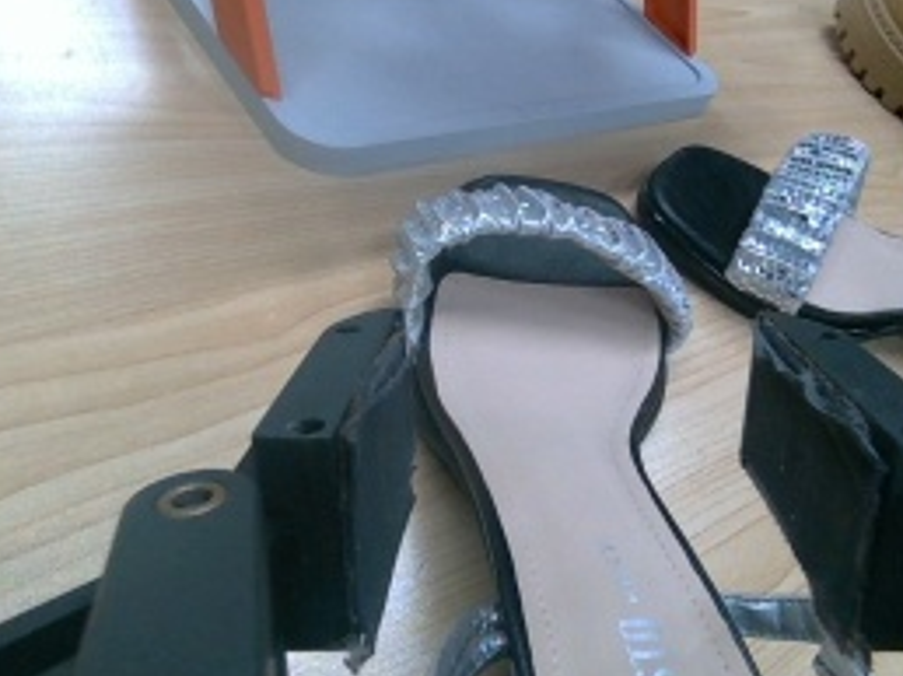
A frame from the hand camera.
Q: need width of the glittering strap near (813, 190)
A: 2.9 cm.
